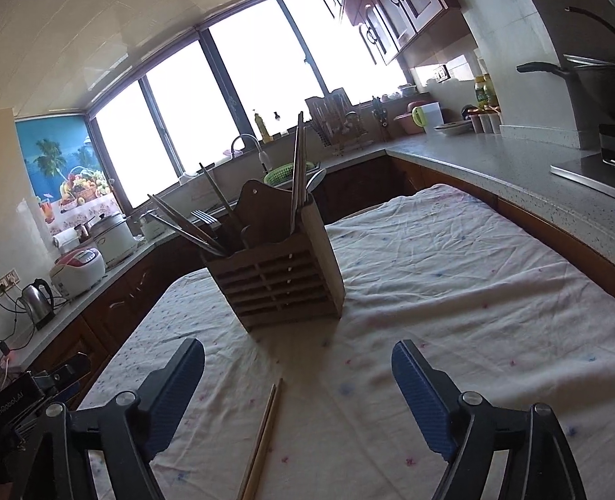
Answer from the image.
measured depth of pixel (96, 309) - 969 mm
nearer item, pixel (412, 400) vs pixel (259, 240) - pixel (412, 400)
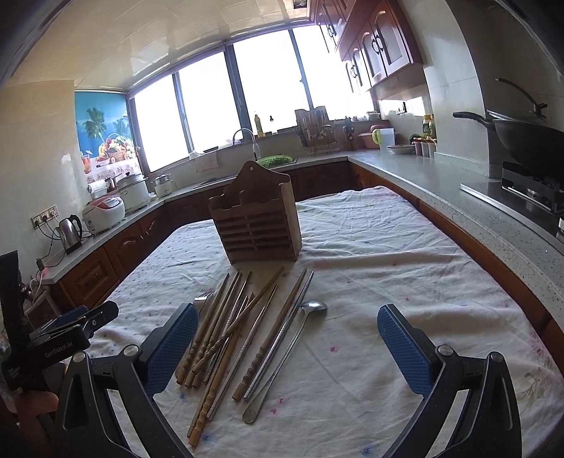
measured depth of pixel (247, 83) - 1702 mm
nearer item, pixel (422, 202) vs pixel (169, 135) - pixel (422, 202)
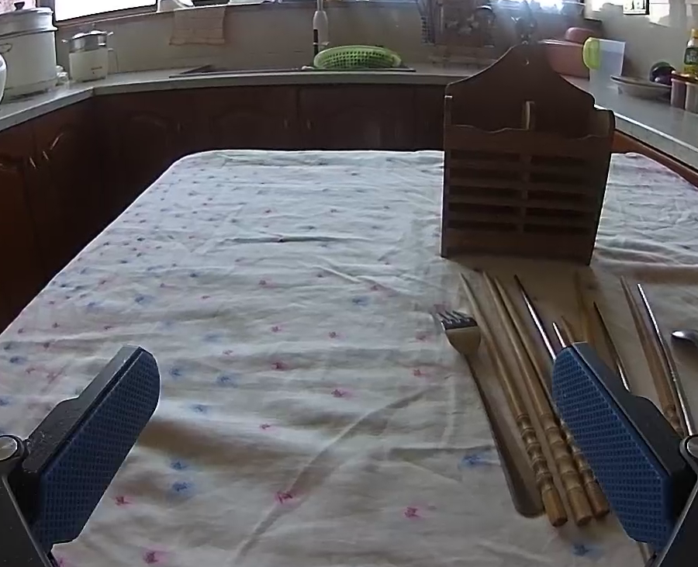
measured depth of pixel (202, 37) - 1714 mm
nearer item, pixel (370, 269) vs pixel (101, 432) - pixel (101, 432)
